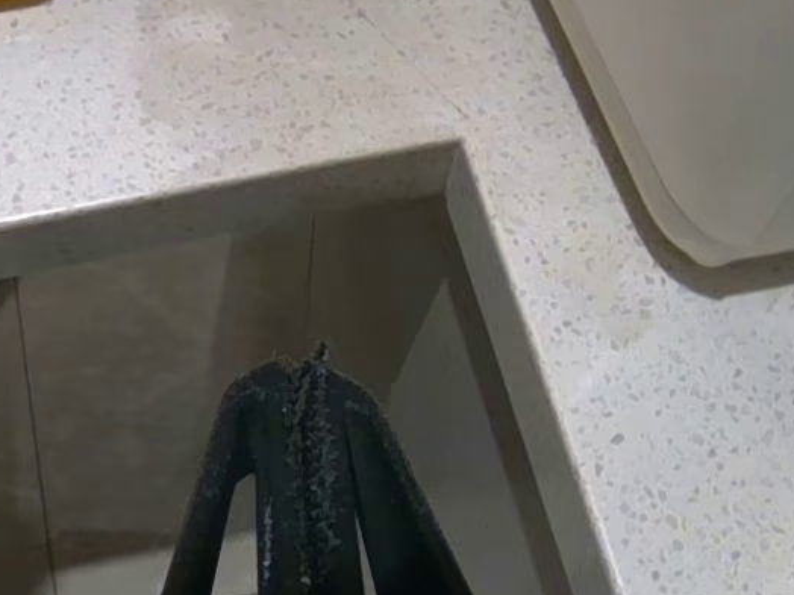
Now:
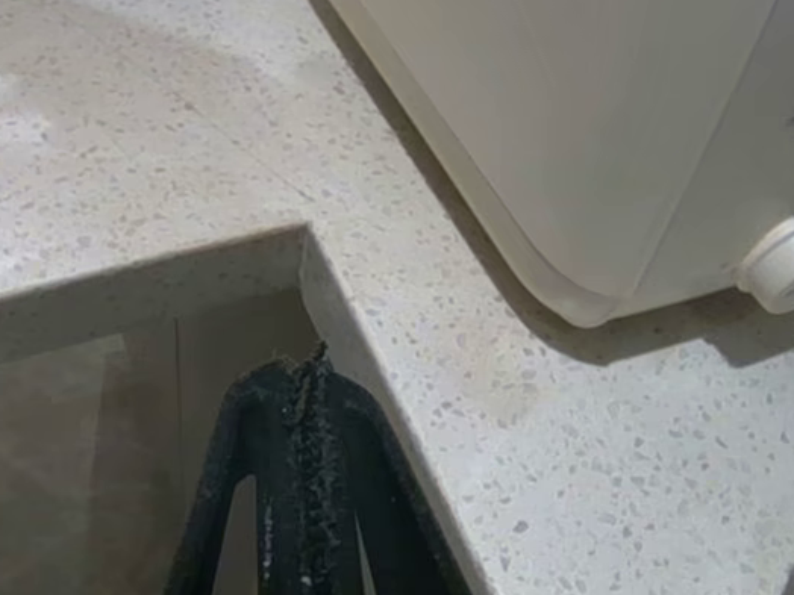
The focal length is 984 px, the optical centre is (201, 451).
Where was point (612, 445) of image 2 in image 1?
[713, 374]
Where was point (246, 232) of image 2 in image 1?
[403, 145]
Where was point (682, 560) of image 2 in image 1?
[758, 483]
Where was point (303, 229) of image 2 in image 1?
[456, 145]
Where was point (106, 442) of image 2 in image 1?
[233, 287]
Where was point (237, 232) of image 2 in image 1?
[394, 144]
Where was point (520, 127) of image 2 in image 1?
[671, 79]
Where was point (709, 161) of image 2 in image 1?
out of view
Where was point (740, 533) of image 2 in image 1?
out of view
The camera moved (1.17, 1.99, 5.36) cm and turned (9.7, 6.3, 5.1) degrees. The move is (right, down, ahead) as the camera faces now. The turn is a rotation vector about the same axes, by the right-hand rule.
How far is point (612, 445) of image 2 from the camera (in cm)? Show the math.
In image 1: (713, 374)
Lens distortion: small
With the camera's turn undone = (713, 374) rotated by (-9.7, -6.3, -5.1) degrees = (580, 502)
Shift in y = 502 - 445 = 57 px
Pixels from centre = 502 - 451 = 51 px
Depth = (focal length * move down - pixels from centre * move ahead) / shift = (984 * 1.99 - 51 * 5.36) / 57 = (1958.16 - 273.36) / 57 = 1684.8 / 57 = 29.6 cm
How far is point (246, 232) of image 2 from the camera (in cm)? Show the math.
In image 1: (403, 145)
Lens distortion: small
With the camera's turn undone = (403, 145) rotated by (-9.7, -6.3, -5.1) degrees = (268, 312)
Shift in y = 312 - 232 = 80 px
Pixels from centre = 312 - 451 = -139 px
Depth = (focal length * move down - pixels from centre * move ahead) / shift = (984 * 1.99 - (-139) * 5.36) / 80 = (1958.16 - (-745.04)) / 80 = 2703.2 / 80 = 33.8 cm
